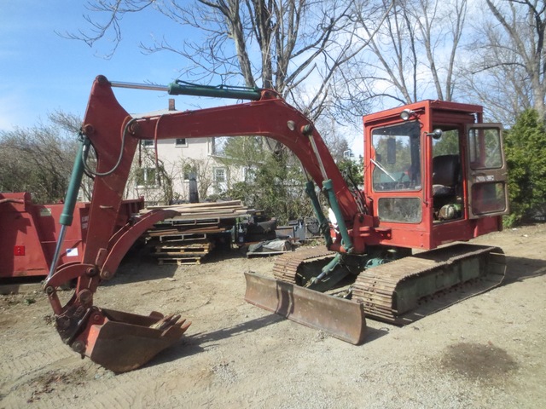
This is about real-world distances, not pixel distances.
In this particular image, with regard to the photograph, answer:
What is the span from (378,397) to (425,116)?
135 inches

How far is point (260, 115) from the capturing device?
16.1 feet

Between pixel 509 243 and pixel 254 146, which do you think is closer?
pixel 509 243

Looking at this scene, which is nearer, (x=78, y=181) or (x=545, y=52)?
(x=78, y=181)

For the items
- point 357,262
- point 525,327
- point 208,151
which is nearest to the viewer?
point 525,327

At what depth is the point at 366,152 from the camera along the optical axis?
595 centimetres

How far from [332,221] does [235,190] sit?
8.19 m

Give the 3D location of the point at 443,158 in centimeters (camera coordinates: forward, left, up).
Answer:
(611, -249, 68)

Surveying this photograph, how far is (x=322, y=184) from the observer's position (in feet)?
17.8

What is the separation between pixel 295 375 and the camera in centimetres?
384

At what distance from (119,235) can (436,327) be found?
3756mm

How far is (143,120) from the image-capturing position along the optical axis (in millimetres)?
4297

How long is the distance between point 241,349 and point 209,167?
451 inches

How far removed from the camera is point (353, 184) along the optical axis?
6.13 meters

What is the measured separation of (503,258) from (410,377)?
3724mm

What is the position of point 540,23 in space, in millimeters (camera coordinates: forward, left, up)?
(17453, -11176, 7575)

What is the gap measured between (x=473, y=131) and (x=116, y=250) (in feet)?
16.3

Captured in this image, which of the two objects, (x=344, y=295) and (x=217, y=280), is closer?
(x=344, y=295)

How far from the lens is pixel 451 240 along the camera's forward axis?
5.62 m

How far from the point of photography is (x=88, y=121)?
4059 millimetres

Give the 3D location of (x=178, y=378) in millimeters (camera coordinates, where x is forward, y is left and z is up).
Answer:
(3848, 868, -1607)

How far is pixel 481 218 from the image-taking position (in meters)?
6.02

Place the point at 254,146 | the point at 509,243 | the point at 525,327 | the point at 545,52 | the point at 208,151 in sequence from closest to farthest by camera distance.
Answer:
the point at 525,327, the point at 509,243, the point at 254,146, the point at 545,52, the point at 208,151
